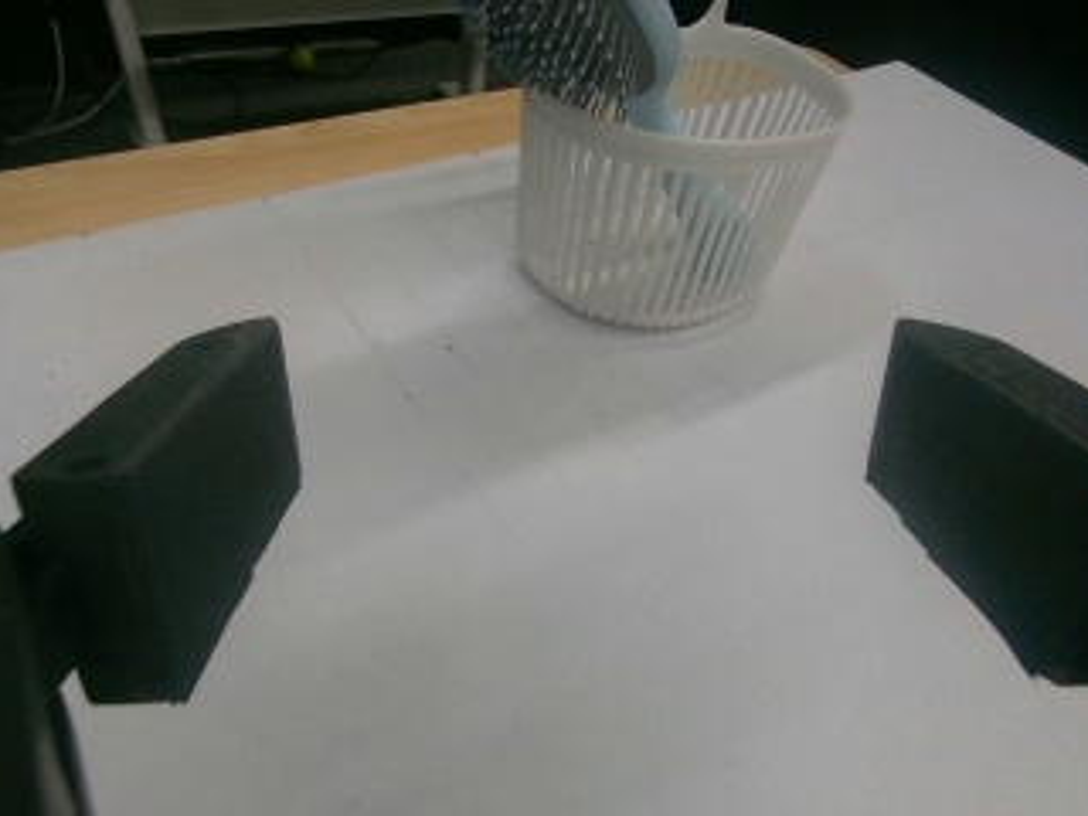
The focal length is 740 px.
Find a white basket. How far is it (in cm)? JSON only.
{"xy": [654, 212], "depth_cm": 27.9}
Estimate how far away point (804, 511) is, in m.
0.273
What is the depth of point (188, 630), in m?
0.073
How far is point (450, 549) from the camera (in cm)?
24.1
